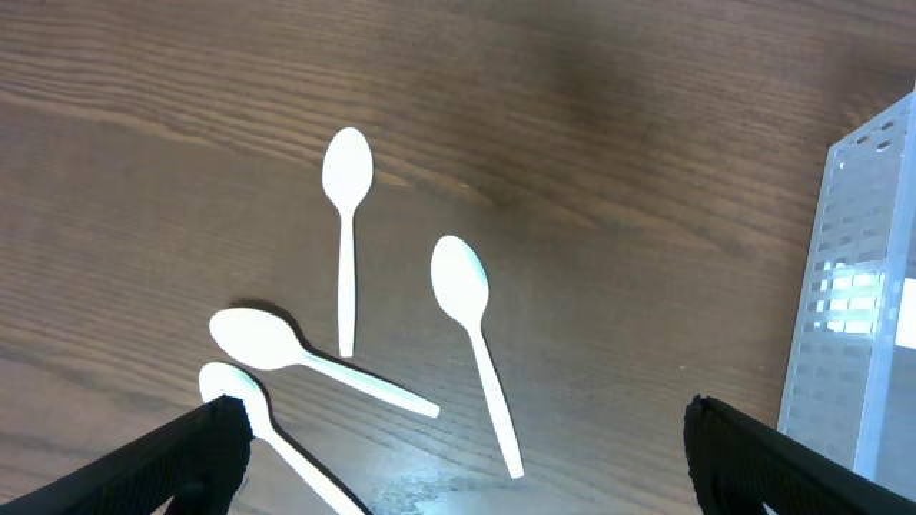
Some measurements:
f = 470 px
<question>The white handle @ 494,395, left or right of the fingertips, and how much? Give it in cm.</question>
<answer>2.3 cm to the right.</answer>
<question>Along the gripper's forward direction, how far do the fingertips have left to the white handle @ 494,395? Give it in cm.</question>
<answer>Approx. 17.1 cm.</answer>
